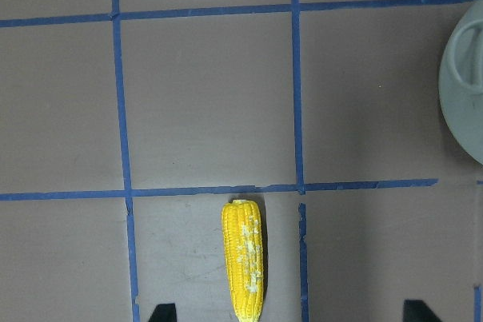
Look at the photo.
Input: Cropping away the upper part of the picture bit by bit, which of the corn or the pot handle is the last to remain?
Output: the corn
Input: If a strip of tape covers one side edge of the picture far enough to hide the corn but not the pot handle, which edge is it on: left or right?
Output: left
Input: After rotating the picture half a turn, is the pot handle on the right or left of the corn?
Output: left
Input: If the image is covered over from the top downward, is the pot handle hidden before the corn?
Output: yes
